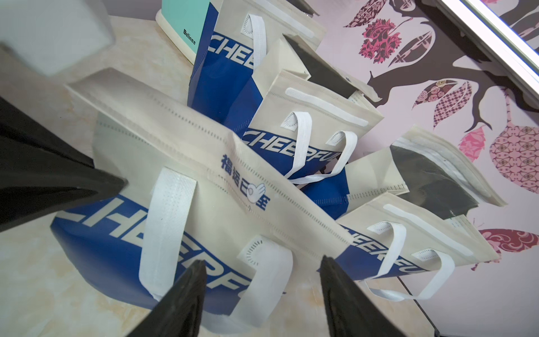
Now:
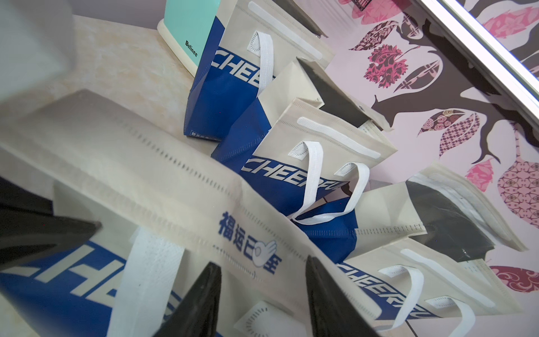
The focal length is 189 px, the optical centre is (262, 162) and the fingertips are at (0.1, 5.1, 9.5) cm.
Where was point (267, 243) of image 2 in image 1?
[257, 185]
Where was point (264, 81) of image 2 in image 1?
[258, 62]
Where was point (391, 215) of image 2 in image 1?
[377, 178]
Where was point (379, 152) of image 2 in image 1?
[366, 120]
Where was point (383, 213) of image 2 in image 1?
[370, 177]
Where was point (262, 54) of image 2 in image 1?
[255, 36]
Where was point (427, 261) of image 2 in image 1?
[408, 216]
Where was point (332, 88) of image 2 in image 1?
[317, 60]
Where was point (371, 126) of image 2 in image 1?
[359, 96]
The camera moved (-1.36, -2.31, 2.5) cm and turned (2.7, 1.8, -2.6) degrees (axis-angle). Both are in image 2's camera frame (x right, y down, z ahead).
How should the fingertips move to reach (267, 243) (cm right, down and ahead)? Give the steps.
Same point in image 1: (257, 185)
Lens distortion: small
Corrected for the turn = (257, 185) rotated by (-2.7, -1.8, 2.6) degrees = (250, 194)
Shift in y = 194 - 243 = -49 px
Pixels from centre = 194 - 162 = 32 px
Depth = (focal length · move down - pixels from centre · move ahead) / shift = (189 · (-2.31) - 32 · 2.5) / (-49) = (-436.59 - 80) / (-49) = -516.59 / (-49) = 10.5 cm
Right of the camera ≈ 0.3 cm
Down from the camera ≈ 4.3 cm
From the fingertips = (right, down, depth) - fingertips = (0.3, 4.3, 10.5) - (0.1, 5.1, 9.5) = (0.2, -0.8, 1.0) cm
Between the fingers? maybe
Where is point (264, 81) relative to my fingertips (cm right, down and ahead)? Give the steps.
Same point in image 1: (258, 62)
Lens distortion: small
Corrected for the turn = (258, 62) rotated by (-2.7, -1.8, 2.6) degrees = (256, 73)
Shift in x = 256 - 264 = -8 px, too small to triangulate
Estimated depth ≈ 29.1 cm
Right of the camera ≈ 0.3 cm
Down from the camera ≈ -11.6 cm
From the fingertips = (right, down, depth) - fingertips = (0.3, -11.6, 29.1) - (0.1, 5.1, 9.5) = (0.2, -16.7, 19.6) cm
Between the fingers? no
